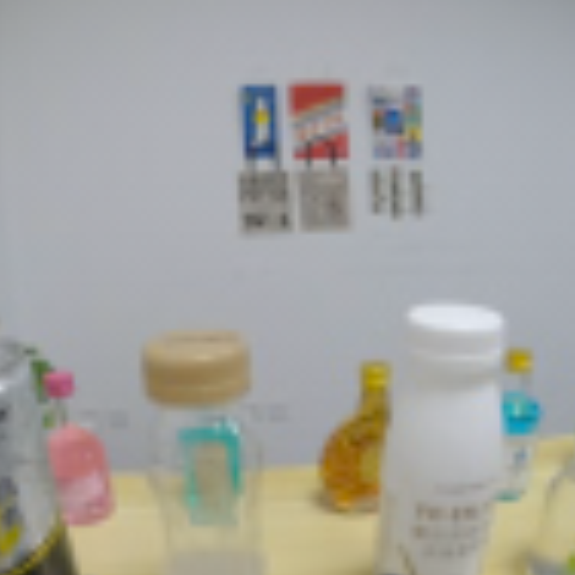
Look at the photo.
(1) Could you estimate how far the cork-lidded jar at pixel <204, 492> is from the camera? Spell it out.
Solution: Eighteen centimetres.
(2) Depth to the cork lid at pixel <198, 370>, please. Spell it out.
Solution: Seventeen centimetres.
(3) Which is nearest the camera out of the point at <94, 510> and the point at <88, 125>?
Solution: The point at <94, 510>.
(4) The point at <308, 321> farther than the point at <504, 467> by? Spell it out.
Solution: One hundred seventy-eight centimetres.
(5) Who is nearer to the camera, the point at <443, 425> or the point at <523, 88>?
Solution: The point at <443, 425>.
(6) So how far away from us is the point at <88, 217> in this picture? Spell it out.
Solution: One hundred ninety-three centimetres.
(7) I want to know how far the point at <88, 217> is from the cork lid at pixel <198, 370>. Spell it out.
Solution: One hundred ninety-three centimetres.
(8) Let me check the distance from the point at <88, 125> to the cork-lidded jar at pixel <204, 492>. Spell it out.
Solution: One hundred ninety-six centimetres.
